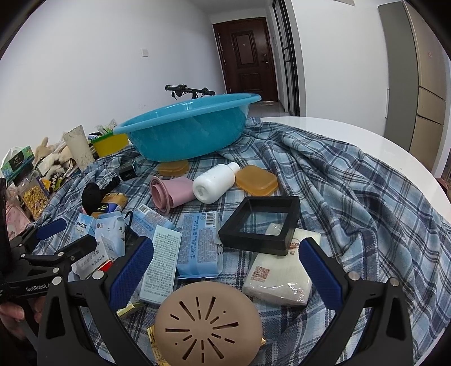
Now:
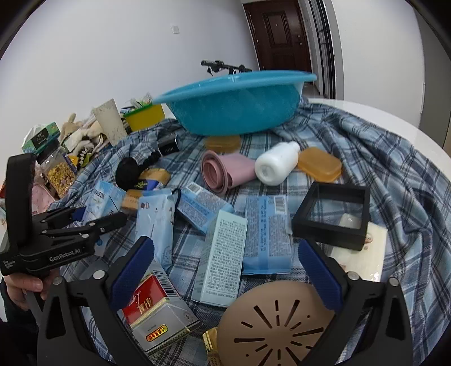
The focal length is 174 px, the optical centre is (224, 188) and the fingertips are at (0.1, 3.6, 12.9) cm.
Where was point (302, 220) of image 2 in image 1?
[229, 231]
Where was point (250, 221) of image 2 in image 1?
[184, 234]
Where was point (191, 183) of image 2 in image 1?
[142, 205]
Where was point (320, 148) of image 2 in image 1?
[259, 165]
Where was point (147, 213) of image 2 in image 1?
[101, 232]
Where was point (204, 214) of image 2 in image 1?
[150, 230]
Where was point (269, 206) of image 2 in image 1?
[200, 221]
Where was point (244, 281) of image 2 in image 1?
[182, 286]
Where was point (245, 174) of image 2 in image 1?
[185, 195]
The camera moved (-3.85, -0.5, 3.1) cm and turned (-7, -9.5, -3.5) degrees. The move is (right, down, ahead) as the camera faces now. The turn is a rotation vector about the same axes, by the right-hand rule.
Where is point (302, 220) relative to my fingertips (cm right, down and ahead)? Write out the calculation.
In image 1: (229, 231)
Lens distortion: too large to triangulate
Depth by eye ≈ 13.7 cm
Right of the camera ≈ 6.7 cm
Down from the camera ≈ 2.8 cm
From the fingertips = (right, down, depth) − fingertips = (6.7, 2.8, 13.7) − (0.1, 3.6, 12.9) = (6.6, -0.8, 0.8) cm
If I closed now, would that point be between the fingertips? no
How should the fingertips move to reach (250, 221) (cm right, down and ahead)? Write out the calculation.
In image 1: (184, 234)
Lens distortion: small
Without the rotation = (184, 234) rotated by (7, 9.5, 3.5) degrees = (212, 209)
Parallax in x = 212 − 250 = -38 px
Pixels from centre = 212 − 224 = -12 px
Depth = (focal length × move right − pixels from centre × move ahead) / parallax = (174 × (-3.85) − (-12) × 3.1) / (-38) = (-669.9 − (-37.2)) / (-38) = -632.7 / (-38) = 16.7 cm
Right of the camera = (x − centre x) × depth / focal length = (250 − 224) × 16.7 / 174 = 2.5 cm
Down from the camera = (y − centre y) × depth / focal length = (221 − 188) × 16.7 / 174 = 3.2 cm
From the fingertips = (right, down, depth) − fingertips = (2.5, 3.2, 16.7) − (0.1, 3.6, 12.9) = (2.4, -0.4, 3.8) cm
If I closed now, would that point be between the fingertips? no
